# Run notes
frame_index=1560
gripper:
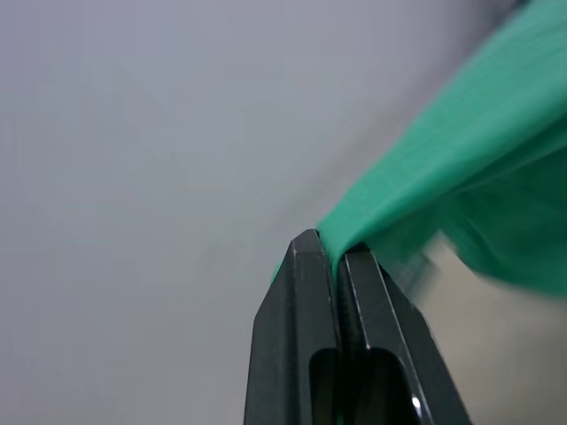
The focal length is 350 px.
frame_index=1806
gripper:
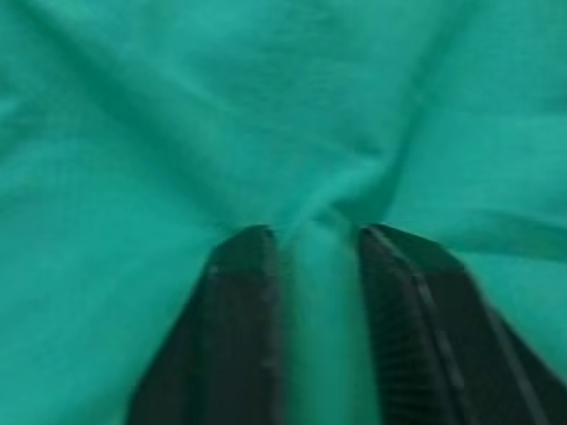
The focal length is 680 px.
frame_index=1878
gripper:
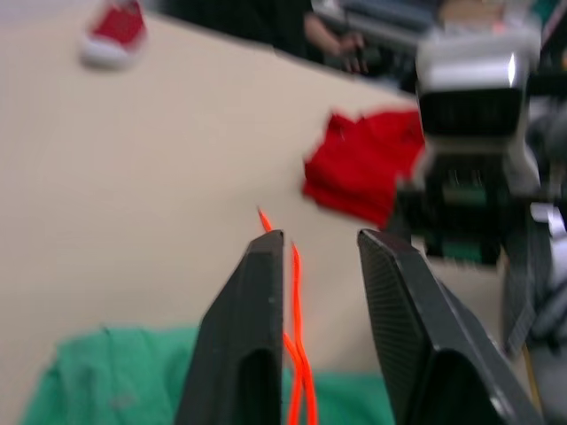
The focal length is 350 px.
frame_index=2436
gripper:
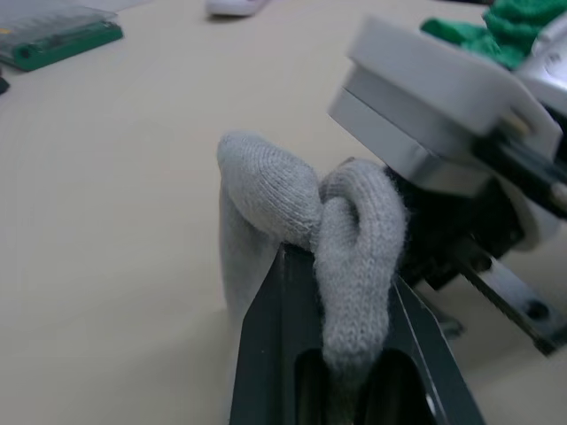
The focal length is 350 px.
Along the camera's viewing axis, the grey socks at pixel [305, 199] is 0.08 m out.
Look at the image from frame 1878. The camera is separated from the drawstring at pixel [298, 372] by 0.23 m.
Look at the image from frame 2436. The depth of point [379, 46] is 0.09 m.
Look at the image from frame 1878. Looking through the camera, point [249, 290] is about 0.07 m away.
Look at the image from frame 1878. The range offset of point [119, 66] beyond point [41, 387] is 0.31 m.
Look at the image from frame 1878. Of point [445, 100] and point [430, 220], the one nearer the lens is point [445, 100].
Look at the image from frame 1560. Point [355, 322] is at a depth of 0.06 m.
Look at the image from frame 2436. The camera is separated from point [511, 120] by 0.08 m.
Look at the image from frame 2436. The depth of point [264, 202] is 0.08 m.
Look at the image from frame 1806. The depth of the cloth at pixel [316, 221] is 0.10 m.
